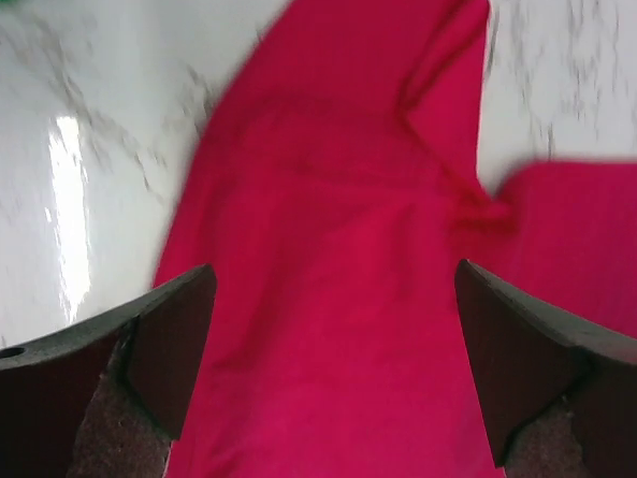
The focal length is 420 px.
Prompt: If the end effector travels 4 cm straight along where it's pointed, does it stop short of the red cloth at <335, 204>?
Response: Yes

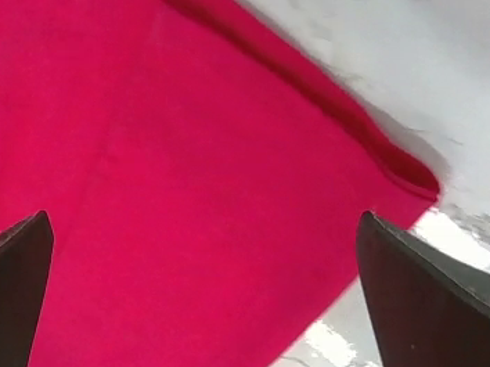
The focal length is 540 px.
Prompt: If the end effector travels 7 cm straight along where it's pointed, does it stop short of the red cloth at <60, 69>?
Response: Yes

